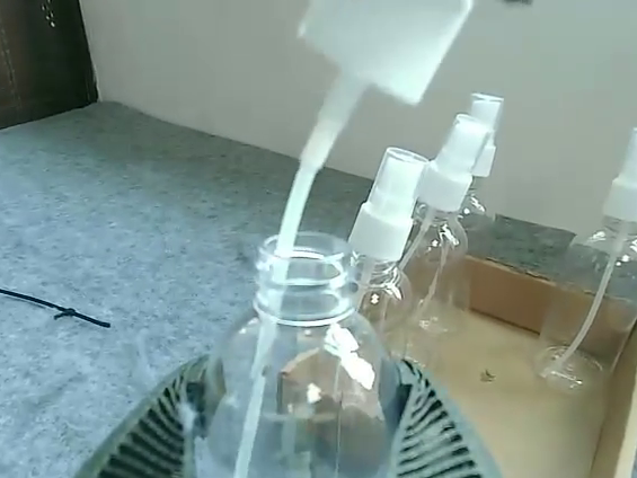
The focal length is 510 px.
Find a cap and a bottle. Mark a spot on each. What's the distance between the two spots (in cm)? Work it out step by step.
Cap: at (381, 226), depth ≈ 19.6 cm
Bottle: at (607, 271), depth ≈ 25.2 cm
Difference in the image plane ≈ 11.9 cm
Depth difference = 25.2 - 19.6 = 5.6 cm
Straight-line distance = √(difference in the image plane² + depth difference²) = √(11.9² + 5.6²) = 13.2 cm
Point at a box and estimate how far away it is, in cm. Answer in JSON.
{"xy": [562, 448], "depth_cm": 25.7}
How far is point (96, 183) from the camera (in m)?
0.502
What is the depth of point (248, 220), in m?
0.448
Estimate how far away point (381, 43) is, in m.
0.096
